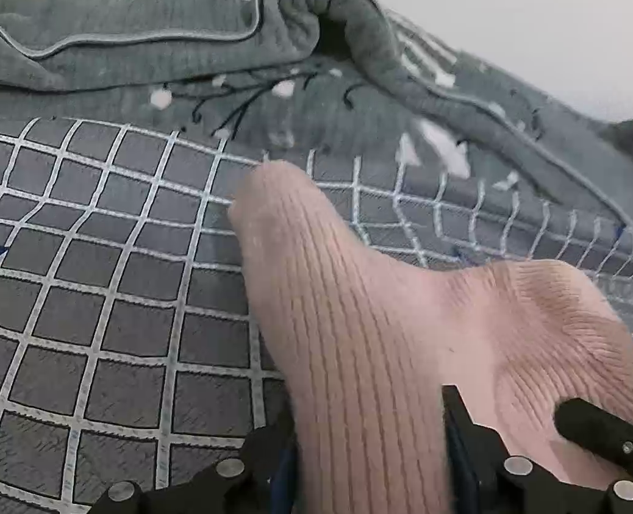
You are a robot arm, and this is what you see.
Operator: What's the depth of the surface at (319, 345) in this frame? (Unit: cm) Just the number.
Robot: 10.5
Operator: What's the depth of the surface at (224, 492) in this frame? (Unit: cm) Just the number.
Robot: 6.6
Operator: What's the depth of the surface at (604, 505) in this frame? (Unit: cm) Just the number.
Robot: 4.9
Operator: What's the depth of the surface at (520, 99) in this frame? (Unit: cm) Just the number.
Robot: 44.9
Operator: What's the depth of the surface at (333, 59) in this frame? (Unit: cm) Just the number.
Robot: 34.9
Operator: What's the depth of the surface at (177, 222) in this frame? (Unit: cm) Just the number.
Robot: 25.5
